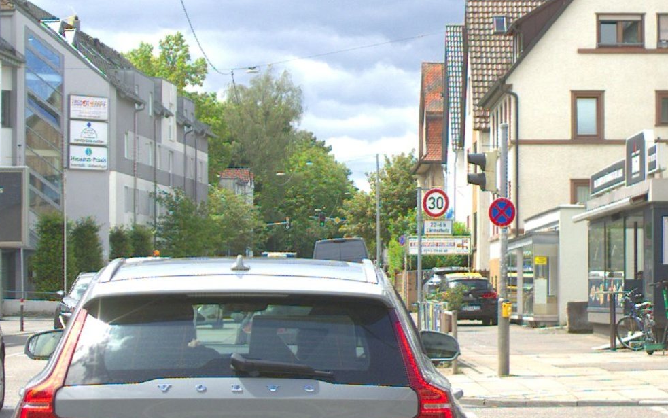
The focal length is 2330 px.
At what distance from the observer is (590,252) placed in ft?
198

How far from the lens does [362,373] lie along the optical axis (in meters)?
9.56

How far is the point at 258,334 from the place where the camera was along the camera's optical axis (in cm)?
879

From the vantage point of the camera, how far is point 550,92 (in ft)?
249

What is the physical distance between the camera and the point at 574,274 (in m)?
63.8

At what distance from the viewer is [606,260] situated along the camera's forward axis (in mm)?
60267

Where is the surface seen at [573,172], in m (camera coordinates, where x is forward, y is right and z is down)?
(75.68, 7.76, -1.15)

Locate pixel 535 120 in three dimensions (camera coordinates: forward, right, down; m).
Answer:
(75.83, 6.55, -2.84)

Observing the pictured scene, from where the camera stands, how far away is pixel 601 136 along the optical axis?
75879 mm

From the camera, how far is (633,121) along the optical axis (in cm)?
7578

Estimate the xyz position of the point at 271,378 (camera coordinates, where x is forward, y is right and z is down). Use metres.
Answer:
(9.73, -0.26, 0.70)

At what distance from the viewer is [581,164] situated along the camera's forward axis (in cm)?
7570
